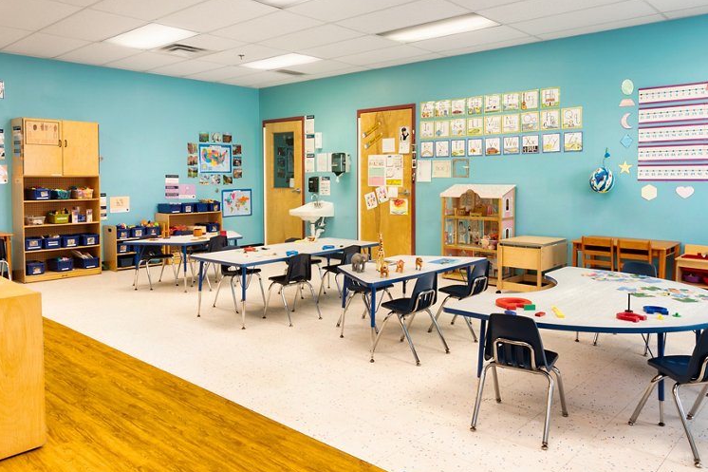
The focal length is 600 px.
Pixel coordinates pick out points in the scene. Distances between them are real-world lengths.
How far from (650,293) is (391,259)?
2.52 metres

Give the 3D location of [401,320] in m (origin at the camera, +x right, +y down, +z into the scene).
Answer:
(0.41, 0.74, 5.14)

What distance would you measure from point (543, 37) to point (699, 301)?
4.49 meters

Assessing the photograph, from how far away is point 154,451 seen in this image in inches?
126

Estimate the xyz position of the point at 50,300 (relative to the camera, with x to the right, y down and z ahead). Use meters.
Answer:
(-3.62, 0.77, 6.93)

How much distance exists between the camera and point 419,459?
314cm

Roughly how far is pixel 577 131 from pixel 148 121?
6.46 meters

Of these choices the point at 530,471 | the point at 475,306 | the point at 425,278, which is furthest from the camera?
the point at 425,278

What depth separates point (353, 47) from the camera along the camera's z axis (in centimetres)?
796

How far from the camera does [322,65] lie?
29.9 feet

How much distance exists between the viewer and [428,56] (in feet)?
28.1

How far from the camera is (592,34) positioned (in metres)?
7.29

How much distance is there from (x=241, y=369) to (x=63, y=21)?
176 inches

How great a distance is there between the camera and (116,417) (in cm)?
365

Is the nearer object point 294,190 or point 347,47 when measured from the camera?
point 347,47

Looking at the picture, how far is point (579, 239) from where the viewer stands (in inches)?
292

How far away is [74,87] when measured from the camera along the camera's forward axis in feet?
28.7

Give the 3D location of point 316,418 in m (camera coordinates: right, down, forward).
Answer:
(-0.24, 1.14, 3.66)

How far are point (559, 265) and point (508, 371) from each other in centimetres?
337

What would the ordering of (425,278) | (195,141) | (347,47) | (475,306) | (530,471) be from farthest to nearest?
(195,141) → (347,47) → (425,278) → (475,306) → (530,471)

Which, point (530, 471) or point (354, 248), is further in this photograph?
point (354, 248)

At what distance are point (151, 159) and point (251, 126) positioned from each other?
224 cm

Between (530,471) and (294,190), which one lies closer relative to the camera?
(530,471)
